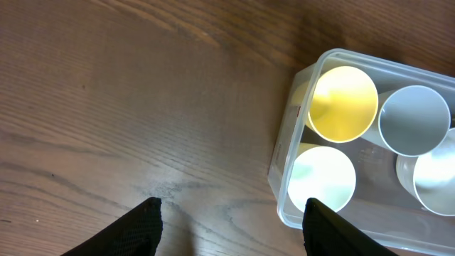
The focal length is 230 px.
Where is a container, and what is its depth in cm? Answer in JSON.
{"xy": [382, 210], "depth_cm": 35.3}
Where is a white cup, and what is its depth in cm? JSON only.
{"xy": [408, 129], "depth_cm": 27.5}
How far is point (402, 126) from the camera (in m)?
0.28
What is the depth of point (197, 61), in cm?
30.5
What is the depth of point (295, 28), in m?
0.31
